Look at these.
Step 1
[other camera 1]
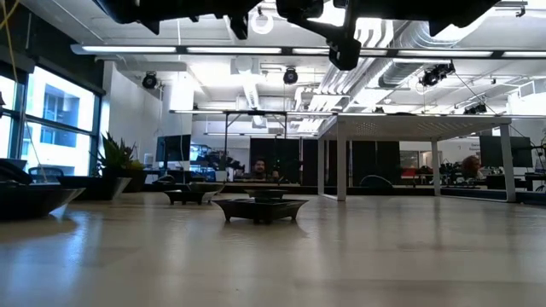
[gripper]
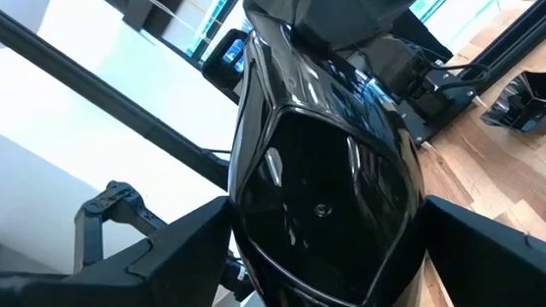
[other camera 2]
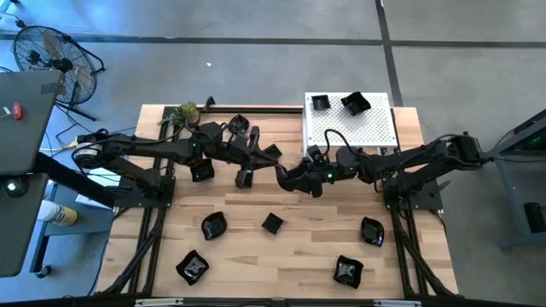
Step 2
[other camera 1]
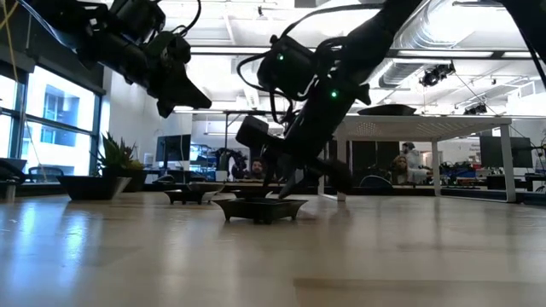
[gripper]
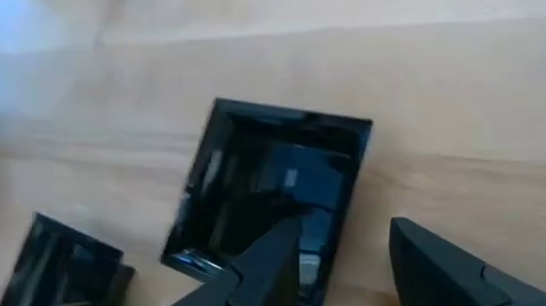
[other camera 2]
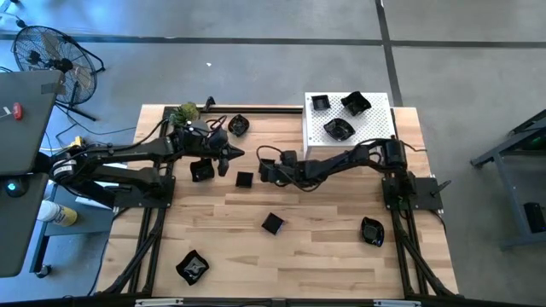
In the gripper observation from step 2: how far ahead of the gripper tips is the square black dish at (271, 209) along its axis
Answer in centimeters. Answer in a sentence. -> Along the gripper's pointing direction, the square black dish at (271, 209) lies ahead of the fingertips by 2 cm.
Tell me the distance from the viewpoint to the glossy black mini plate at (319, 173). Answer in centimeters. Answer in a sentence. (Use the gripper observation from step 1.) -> The glossy black mini plate at (319, 173) is at a depth of 9 cm.
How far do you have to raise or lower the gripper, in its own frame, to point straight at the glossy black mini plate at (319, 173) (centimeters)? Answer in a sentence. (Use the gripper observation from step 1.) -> In the wrist view, the vertical jog that puts the tool tip in line with the glossy black mini plate at (319, 173) is 2 cm up.
